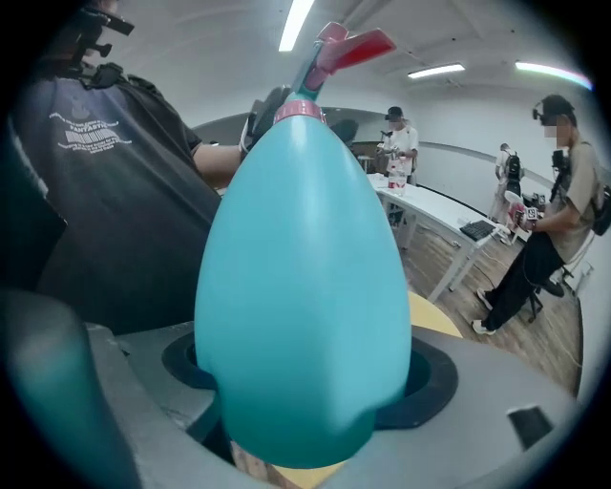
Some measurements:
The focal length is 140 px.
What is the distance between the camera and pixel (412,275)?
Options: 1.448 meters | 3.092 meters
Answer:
1.448 meters
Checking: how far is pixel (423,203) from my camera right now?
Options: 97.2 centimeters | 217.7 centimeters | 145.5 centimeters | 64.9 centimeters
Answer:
97.2 centimeters
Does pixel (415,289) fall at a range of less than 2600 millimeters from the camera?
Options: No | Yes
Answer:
Yes
